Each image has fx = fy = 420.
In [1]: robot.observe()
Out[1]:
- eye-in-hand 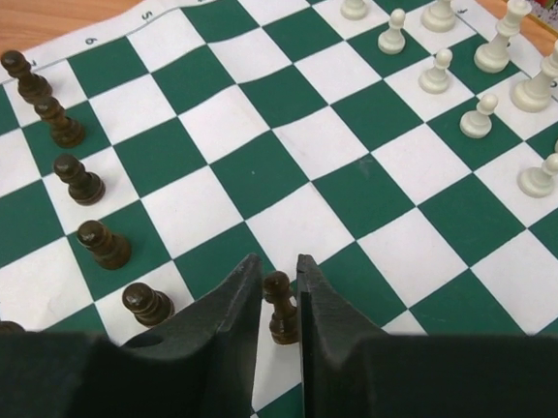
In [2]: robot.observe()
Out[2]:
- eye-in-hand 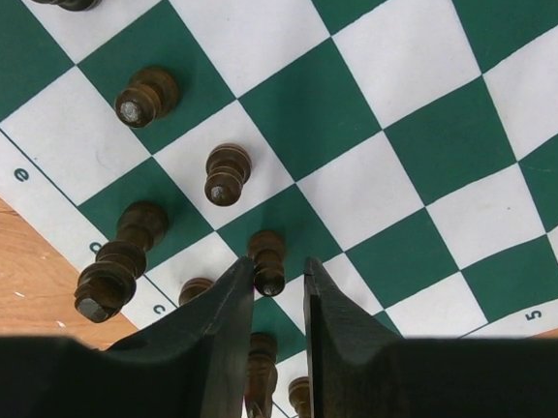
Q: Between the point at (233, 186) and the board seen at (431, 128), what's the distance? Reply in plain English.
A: It comes to 7.5 centimeters.
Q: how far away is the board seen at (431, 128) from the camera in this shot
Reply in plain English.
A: The camera is 14.9 centimeters from the board seen at (431, 128).
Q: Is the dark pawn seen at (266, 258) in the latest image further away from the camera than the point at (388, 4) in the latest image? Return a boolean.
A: true
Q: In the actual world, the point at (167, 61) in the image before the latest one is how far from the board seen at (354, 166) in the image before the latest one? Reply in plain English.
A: Around 12.8 centimeters.
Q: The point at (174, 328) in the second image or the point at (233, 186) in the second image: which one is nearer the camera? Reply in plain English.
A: The nearer one is the point at (174, 328) in the second image.
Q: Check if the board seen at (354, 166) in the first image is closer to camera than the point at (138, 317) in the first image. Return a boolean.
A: false
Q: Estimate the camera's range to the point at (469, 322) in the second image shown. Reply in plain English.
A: 19.1 centimeters from the camera.
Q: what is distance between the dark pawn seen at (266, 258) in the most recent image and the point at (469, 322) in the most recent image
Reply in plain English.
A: It's about 10.6 centimeters.
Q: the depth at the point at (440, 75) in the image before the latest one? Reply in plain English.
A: Somewhere near 22.7 centimeters.
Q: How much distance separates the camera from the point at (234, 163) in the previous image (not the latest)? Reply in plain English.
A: Its depth is about 21.4 centimeters.
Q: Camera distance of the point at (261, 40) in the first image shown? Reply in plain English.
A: Looks like 25.5 centimeters.
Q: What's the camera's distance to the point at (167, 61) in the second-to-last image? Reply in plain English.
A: Approximately 24.8 centimeters.
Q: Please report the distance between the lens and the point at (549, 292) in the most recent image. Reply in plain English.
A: 18.3 centimeters from the camera.
